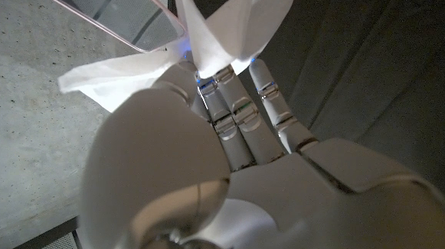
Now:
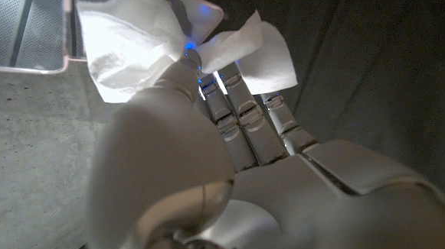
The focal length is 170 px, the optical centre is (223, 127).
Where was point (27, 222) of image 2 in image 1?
[50, 175]
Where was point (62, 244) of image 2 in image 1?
[74, 202]
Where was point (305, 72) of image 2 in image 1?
[329, 86]
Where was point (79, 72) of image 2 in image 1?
[115, 50]
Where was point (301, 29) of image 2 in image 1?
[332, 41]
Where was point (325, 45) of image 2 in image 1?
[355, 61]
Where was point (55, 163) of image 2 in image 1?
[81, 128]
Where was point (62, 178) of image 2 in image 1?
[84, 143]
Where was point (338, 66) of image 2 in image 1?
[366, 85]
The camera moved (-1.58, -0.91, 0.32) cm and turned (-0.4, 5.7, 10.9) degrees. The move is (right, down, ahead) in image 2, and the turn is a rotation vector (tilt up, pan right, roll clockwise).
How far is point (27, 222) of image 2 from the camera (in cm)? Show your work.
In image 1: (50, 175)
Lens distortion: small, but non-square pixels can throw off triangulation
Depth by eye ≈ 75.2 cm
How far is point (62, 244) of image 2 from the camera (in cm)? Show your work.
In image 1: (74, 202)
Lens distortion: small, but non-square pixels can throw off triangulation
Depth by eye ≈ 92.1 cm
